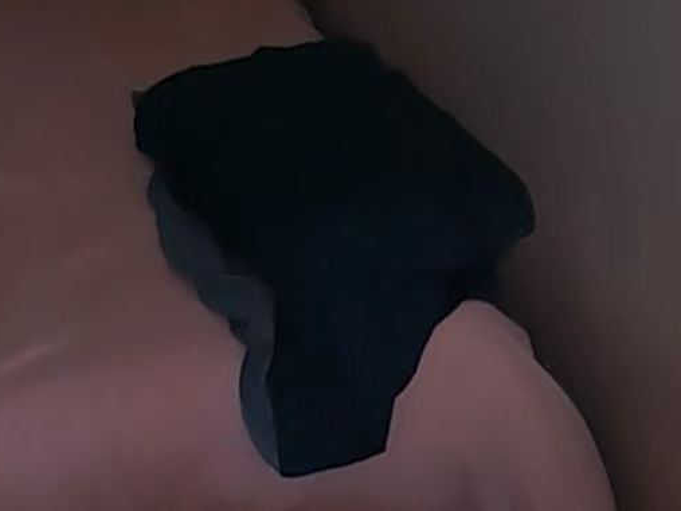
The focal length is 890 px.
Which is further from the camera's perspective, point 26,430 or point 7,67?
point 7,67

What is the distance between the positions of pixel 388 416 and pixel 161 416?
0.22 metres

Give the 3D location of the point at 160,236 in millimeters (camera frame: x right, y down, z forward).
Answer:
(-195, -21, 968)

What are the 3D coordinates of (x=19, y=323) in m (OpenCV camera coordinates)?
(-0.368, 0.078, 1.024)

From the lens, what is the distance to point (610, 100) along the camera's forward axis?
0.70m

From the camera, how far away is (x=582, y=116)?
74.2 cm

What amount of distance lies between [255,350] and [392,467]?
0.582ft

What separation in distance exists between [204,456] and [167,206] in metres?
0.28

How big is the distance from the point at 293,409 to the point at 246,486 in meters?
0.09

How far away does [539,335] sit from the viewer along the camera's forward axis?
3.099 ft

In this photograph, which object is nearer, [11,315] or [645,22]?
[645,22]

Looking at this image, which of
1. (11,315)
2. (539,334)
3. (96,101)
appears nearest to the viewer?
(539,334)

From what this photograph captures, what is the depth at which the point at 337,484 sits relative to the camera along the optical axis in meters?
0.84

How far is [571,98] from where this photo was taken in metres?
0.73

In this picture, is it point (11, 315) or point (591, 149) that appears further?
point (11, 315)

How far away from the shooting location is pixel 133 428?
0.85 meters

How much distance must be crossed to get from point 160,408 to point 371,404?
0.21 meters

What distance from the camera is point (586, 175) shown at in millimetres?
804

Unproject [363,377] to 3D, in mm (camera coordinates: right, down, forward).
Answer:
(21, 114, 836)

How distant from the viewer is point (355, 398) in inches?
33.00

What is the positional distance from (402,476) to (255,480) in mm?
140

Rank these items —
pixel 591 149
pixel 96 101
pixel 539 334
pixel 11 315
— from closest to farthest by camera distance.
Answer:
pixel 591 149, pixel 539 334, pixel 11 315, pixel 96 101

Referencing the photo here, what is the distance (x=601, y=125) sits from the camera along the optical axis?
0.73m
